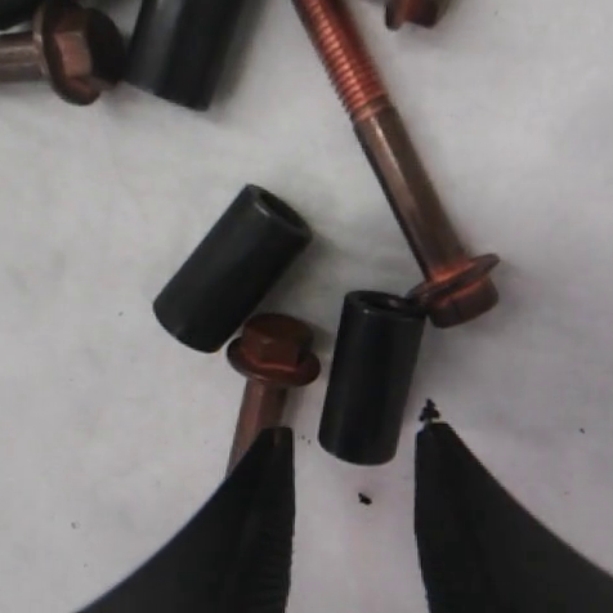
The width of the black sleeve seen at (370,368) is 1.7 cm.
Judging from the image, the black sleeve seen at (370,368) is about 3.6 cm long.
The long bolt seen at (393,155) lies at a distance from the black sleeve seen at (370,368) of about 4.3 cm.
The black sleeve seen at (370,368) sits 12.9 cm from the camera.
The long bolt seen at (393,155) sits 12.5 cm from the camera.
